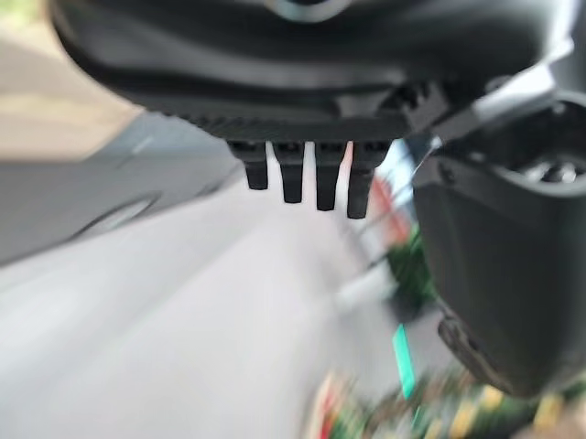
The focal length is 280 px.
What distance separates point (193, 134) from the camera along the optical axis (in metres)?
0.572

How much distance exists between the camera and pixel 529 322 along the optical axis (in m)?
0.072

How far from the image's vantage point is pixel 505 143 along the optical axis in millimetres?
58

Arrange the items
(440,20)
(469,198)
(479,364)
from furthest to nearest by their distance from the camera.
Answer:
1. (479,364)
2. (469,198)
3. (440,20)

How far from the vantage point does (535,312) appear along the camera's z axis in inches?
2.74

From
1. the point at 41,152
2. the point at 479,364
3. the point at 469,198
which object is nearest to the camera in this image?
the point at 469,198

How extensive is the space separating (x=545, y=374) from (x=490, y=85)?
0.274ft

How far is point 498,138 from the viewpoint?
0.192 feet

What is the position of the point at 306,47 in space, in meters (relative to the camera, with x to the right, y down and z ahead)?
(-0.001, -0.030, 0.047)

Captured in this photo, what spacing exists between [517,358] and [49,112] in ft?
1.257

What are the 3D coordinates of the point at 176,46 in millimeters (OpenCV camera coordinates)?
(-23, -31, 47)

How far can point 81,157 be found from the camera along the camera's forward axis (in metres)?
0.351

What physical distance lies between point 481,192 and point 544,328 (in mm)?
40

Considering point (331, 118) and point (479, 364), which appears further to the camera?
point (479, 364)

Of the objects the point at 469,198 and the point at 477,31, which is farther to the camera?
the point at 469,198

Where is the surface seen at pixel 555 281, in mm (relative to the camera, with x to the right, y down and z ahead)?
(55, 12, 63)

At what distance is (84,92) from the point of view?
0.880ft

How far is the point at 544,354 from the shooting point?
0.075 m

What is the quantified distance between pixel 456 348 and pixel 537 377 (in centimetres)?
2.7

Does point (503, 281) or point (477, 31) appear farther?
point (503, 281)

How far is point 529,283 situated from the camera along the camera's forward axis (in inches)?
2.61

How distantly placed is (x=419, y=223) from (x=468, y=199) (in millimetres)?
21

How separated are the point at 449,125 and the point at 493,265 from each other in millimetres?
37
